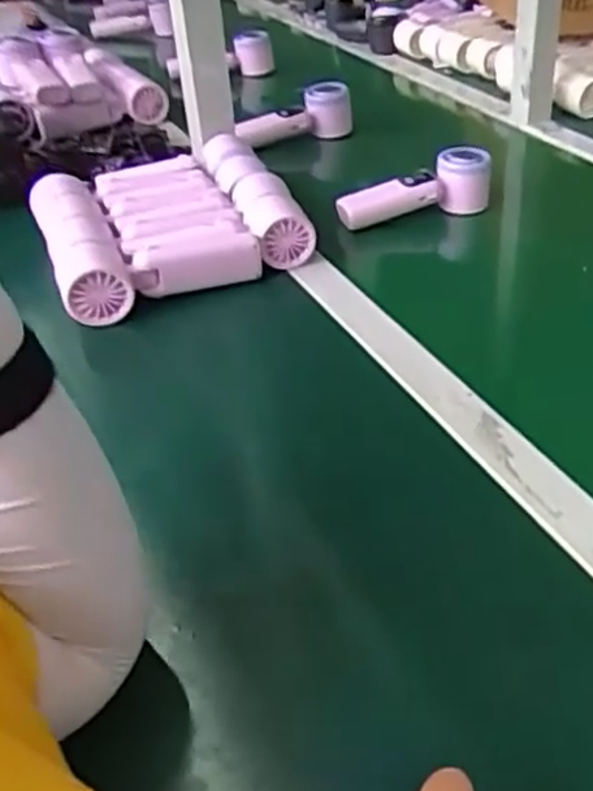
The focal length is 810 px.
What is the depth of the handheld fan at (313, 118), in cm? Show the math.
Opposite edges: (235, 124), (352, 110)
True size ≈ 15.5 cm
Apparent size = √((352 - 235)² + (124 - 110)²) = 118 px
Depth = focal length × true size / apparent size = 810 × 15.5 / 118 = 106.4 cm
